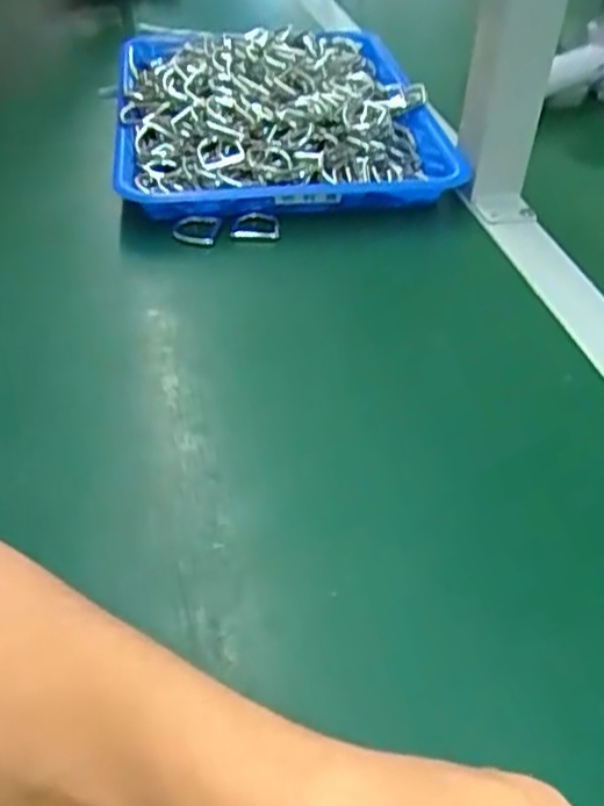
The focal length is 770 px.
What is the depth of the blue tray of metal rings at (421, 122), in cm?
61.4
